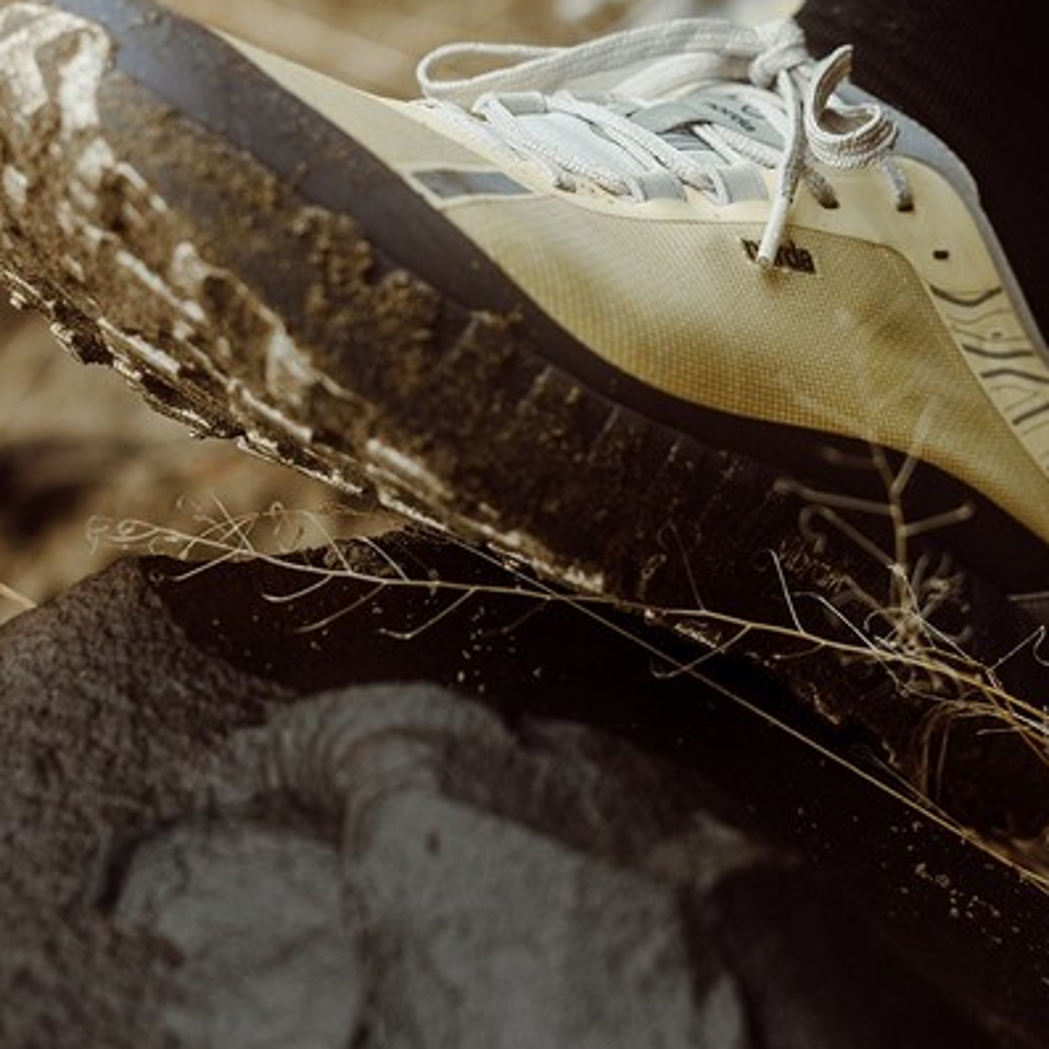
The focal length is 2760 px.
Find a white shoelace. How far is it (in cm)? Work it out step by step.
Pixel: (669, 109)
Endpoints: (418, 80), (894, 133)
Apparent size = sqrt((894 - 418)^2 + (133 - 80)^2) = 479 px
Real size ≈ 11.1 cm
Distance from the camera = focal length * real size / apparent size = 2760 * 11.1 / 479 = 64.0 cm
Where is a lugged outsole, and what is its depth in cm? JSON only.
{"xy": [442, 408], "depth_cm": 55.4}
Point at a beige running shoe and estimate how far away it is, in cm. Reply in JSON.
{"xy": [587, 342], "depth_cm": 57.4}
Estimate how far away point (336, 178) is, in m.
0.551
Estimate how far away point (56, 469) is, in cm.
95.5
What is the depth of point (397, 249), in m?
0.552
